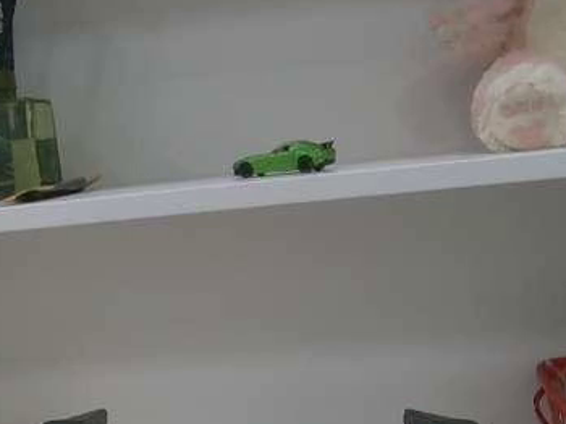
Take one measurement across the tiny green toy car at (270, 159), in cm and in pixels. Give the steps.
Physical size ≈ 8.1 cm
Edge pixels: (233, 163), (336, 153)
Size in the image = √((336 − 233)² + (163 − 153)²) = 103 px
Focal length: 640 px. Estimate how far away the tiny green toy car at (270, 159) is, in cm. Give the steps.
Distance from the camera = focal length × physical size ÷ size in the image = 640 × 8.1 ÷ 103 = 50.3 cm
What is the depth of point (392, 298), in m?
0.694
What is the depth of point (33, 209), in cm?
46.7
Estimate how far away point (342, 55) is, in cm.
65.0
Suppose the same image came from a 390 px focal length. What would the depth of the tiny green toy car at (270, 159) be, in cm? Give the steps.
Distance from the camera = focal length × physical size ÷ size in the image = 390 × 8.1 ÷ 103 = 30.7 cm
